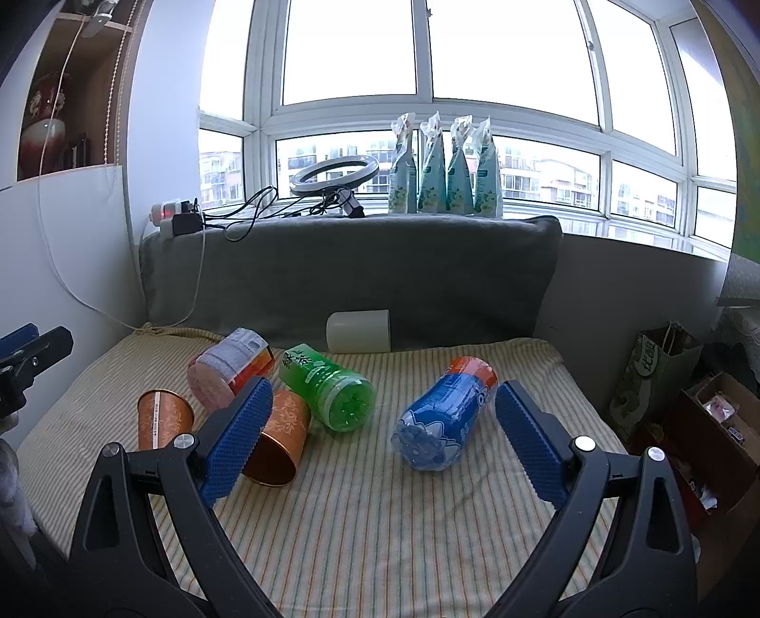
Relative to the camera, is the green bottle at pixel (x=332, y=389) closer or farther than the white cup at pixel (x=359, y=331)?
closer
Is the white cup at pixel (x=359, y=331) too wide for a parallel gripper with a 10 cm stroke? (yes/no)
no
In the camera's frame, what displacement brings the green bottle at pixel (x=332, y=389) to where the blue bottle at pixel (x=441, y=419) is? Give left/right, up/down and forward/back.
9.8 cm right, then 1.3 cm down, then 4.5 cm back
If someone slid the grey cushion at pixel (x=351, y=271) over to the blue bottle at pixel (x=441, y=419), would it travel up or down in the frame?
down
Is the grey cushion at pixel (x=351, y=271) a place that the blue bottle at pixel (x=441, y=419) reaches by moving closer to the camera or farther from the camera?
farther
